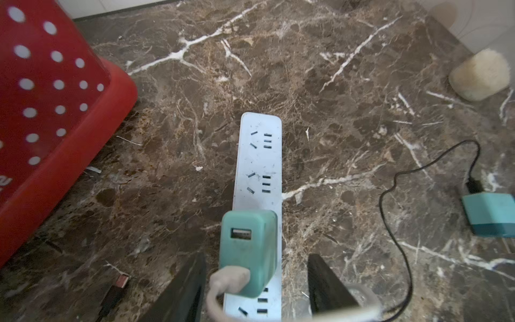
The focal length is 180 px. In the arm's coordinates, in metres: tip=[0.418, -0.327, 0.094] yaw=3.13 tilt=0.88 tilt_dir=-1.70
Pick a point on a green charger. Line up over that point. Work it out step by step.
Green charger: pixel (248, 251)
Going straight down, the gripper lands at: (255, 262)
Offset right in the image ≈ -0.003 m
Offset up in the image ≈ 0.005 m
Image right, in the arm's axes = (cos(yaw), sin(yaw)) = (cos(3.13), sin(3.13)) = (-1.000, 0.012)
Image up, in the arm's axes = (-sin(yaw), cos(yaw)) = (-0.012, -1.000)
Move = offset right × image right + offset up × image up = -0.003 × (-1.000, 0.012) + 0.005 × (-0.012, -1.000) = (0.003, -0.005) m
Target = tip + move = (0.418, -0.327) + (0.003, -0.005) = (0.421, -0.332) m
Distance to move = √(0.003² + (-0.005)²) = 0.006 m
Already lined up (within 0.02 m)? 0.006 < 0.02, so yes
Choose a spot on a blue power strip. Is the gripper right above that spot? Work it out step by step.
Blue power strip: pixel (257, 156)
Going straight down, the gripper lands at: (255, 262)
Offset right in the image ≈ 0.010 m
Offset up in the image ≈ 0.080 m
Image right, in the arm's axes = (cos(yaw), sin(yaw)) = (cos(3.13), sin(3.13)) = (-1.000, 0.012)
Image up, in the arm's axes = (-sin(yaw), cos(yaw)) = (-0.012, -1.000)
Move = offset right × image right + offset up × image up = 0.010 × (-1.000, 0.012) + 0.080 × (-0.012, -1.000) = (-0.011, -0.080) m
Target = tip + move = (0.418, -0.327) + (-0.011, -0.080) = (0.407, -0.407) m
Distance to move = √((-0.011)² + (-0.080)²) = 0.081 m
Lined up (within 0.02 m)? 0.081 ≥ 0.02, so no
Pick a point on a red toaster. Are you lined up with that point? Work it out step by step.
Red toaster: pixel (50, 111)
Going straight down, the gripper lands at: (255, 262)
Offset right in the image ≈ -0.142 m
Offset up in the image ≈ 0.088 m
Image right, in the arm's axes = (cos(yaw), sin(yaw)) = (cos(3.13), sin(3.13)) = (-1.000, 0.012)
Image up, in the arm's axes = (-sin(yaw), cos(yaw)) = (-0.012, -1.000)
Move = offset right × image right + offset up × image up = -0.142 × (-1.000, 0.012) + 0.088 × (-0.012, -1.000) = (0.141, -0.090) m
Target = tip + move = (0.418, -0.327) + (0.141, -0.090) = (0.559, -0.417) m
Distance to move = √(0.141² + (-0.090)²) = 0.167 m
Lined up (within 0.02 m)? 0.167 ≥ 0.02, so no
